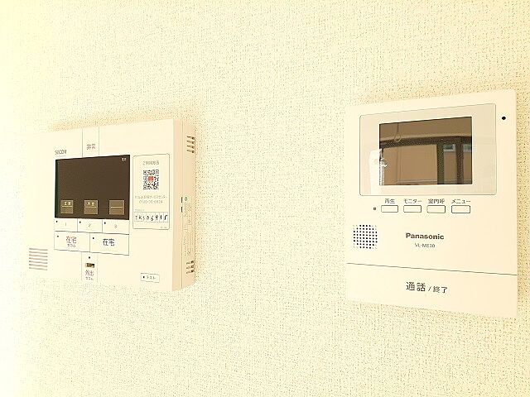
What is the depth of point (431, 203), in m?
0.336
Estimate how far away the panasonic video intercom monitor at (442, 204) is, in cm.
34.8
